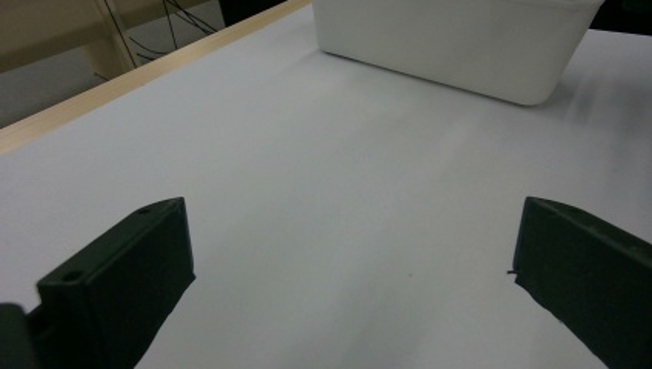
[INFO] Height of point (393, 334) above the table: 0.000 m
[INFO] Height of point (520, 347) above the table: 0.000 m
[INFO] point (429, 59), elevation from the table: 0.029 m
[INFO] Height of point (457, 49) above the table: 0.046 m
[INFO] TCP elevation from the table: 0.099 m
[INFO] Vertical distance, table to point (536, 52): 0.059 m
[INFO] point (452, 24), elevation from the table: 0.068 m
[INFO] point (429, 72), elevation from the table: 0.015 m
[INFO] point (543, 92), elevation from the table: 0.022 m
